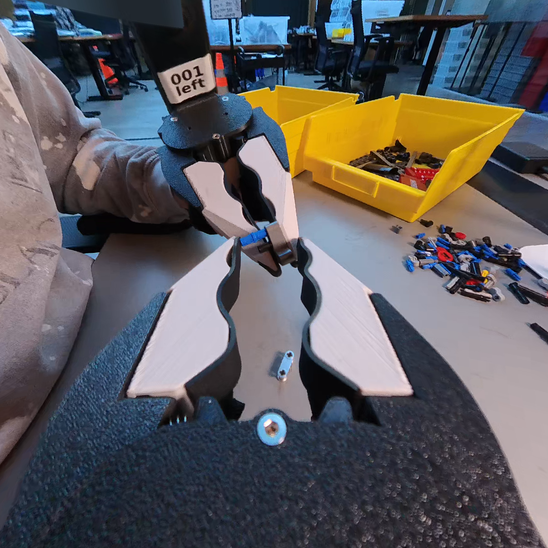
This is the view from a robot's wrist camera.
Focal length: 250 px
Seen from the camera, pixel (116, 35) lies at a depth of 356 cm.
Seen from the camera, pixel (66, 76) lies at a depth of 269 cm.
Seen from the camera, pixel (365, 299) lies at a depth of 9 cm.
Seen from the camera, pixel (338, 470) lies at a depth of 5 cm.
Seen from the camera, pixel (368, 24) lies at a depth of 294 cm.
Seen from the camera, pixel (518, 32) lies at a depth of 352 cm.
